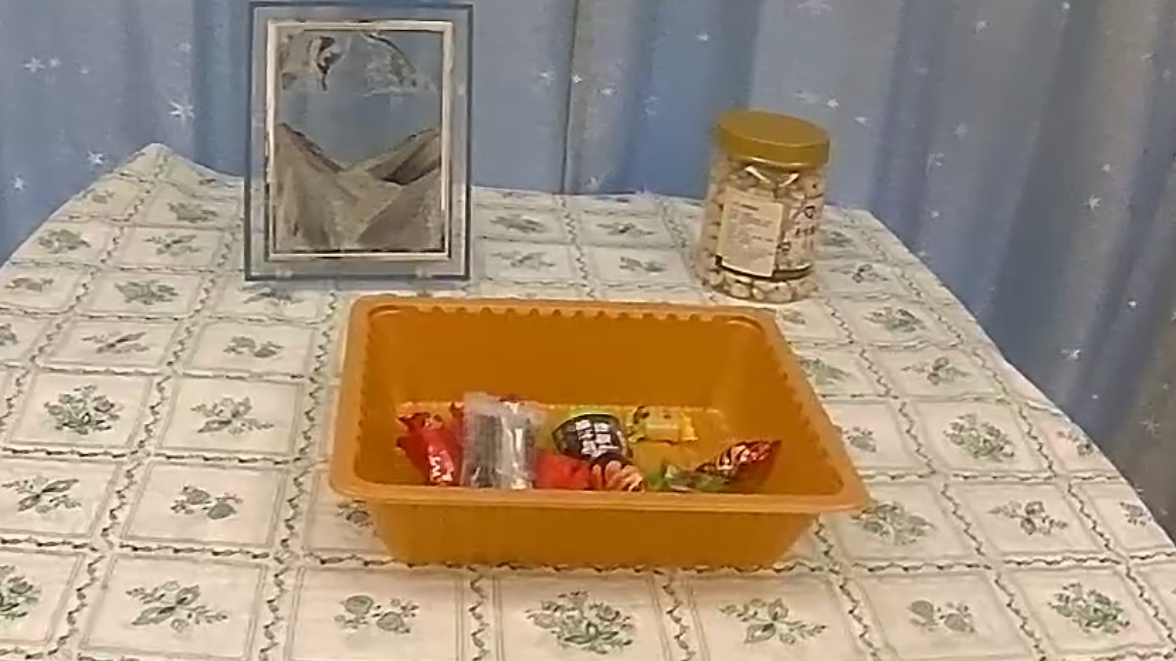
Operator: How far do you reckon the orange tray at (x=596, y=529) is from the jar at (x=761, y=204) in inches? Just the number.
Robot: 15.7
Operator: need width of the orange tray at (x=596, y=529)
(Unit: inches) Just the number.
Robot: 11.0
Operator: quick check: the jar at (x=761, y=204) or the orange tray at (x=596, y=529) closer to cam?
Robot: orange tray
